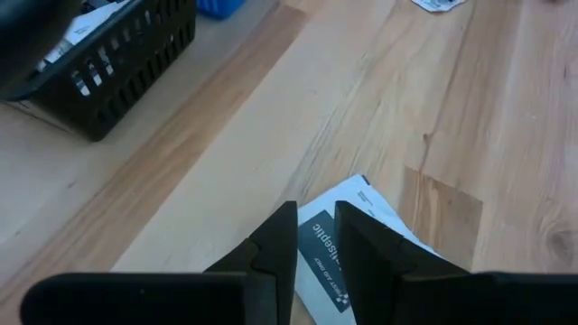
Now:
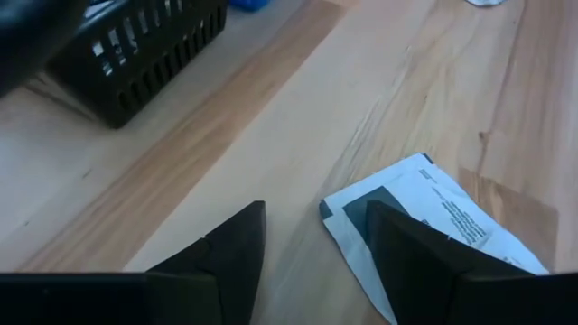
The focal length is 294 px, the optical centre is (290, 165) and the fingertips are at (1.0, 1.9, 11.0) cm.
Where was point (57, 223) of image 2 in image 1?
[48, 231]
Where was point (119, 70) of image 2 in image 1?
[96, 91]
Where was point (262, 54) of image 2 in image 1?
[231, 63]
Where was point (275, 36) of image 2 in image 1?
[242, 45]
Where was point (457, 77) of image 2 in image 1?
[408, 82]
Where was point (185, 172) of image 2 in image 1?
[162, 180]
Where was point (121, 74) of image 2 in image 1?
[98, 94]
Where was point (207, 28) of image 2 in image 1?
[177, 41]
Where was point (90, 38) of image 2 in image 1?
[70, 70]
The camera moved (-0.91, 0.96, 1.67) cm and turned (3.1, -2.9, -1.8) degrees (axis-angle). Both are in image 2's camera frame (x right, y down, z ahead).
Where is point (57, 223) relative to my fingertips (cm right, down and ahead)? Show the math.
Match in image 1: (48, 231)
Lens distortion: small
With the camera's turn undone = (48, 231) rotated by (-3.1, 2.9, 1.8) degrees = (67, 238)
Parallax in y = 238 - 223 = 15 px
Pixels from centre = 238 - 165 = 73 px
Depth = (focal length × move down - pixels from centre × move ahead) / parallax = (294 × 0.96 - 73 × 1.67) / 15 = (282.24 - 121.91) / 15 = 160.33 / 15 = 10.7 cm
Right of the camera = (x - centre x) × depth / focal length = (57 - 290) × 10.7 / 294 = -8.5 cm
Down from the camera = (y - centre y) × depth / focal length = (223 - 165) × 10.7 / 294 = 2.1 cm
From the fingertips = (right, down, depth) - fingertips = (-8.5, 2.1, 10.7) - (1.0, 1.9, 11.0) = (-9.5, 0.2, -0.3) cm
Would the fingertips close on that exact spot? no
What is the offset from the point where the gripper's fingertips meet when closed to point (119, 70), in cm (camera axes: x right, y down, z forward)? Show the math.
Match in image 1: (96, 91)
Lens distortion: small
With the camera's turn undone = (96, 91) rotated by (-3.1, 2.9, 1.8) degrees = (121, 104)
Parallax in y = 104 - 70 = 34 px
Pixels from centre = 104 - 165 = -61 px
Depth = (focal length × move down - pixels from centre × move ahead) / parallax = (294 × 0.96 - (-61) × 1.67) / 34 = (282.24 - (-101.87)) / 34 = 384.11 / 34 = 11.3 cm
Right of the camera = (x - centre x) × depth / focal length = (119 - 290) × 11.3 / 294 = -6.6 cm
Down from the camera = (y - centre y) × depth / focal length = (70 - 165) × 11.3 / 294 = -3.7 cm
From the fingertips = (right, down, depth) - fingertips = (-6.6, -3.7, 11.3) - (1.0, 1.9, 11.0) = (-7.6, -5.6, 0.3) cm
Would the fingertips close on that exact spot? no
